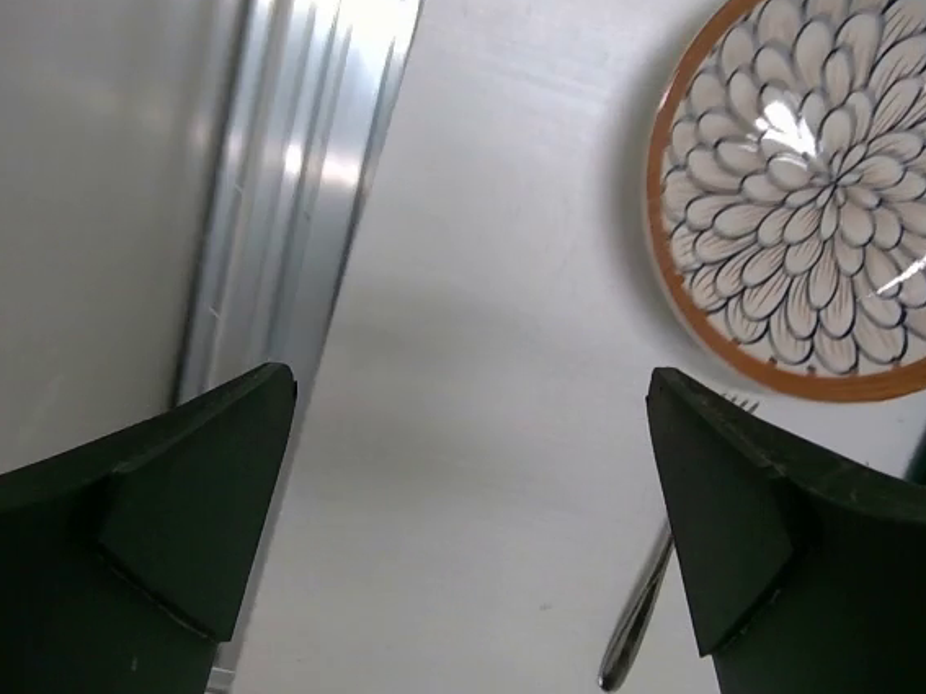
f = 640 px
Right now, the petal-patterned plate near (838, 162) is 25.0 centimeters from the gripper tips.
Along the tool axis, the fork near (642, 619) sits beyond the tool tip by 1.0 centimeters.
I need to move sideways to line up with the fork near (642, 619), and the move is 9.0 centimeters right.
